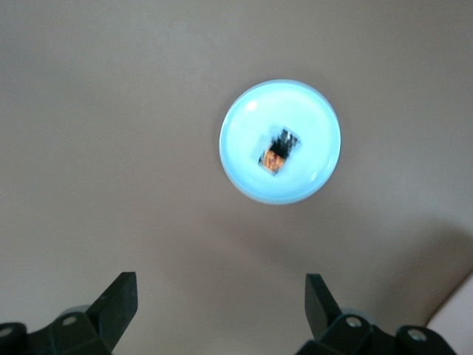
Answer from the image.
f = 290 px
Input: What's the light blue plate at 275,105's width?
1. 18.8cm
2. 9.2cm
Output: 1
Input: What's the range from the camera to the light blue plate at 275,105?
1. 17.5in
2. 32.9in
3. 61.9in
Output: 1
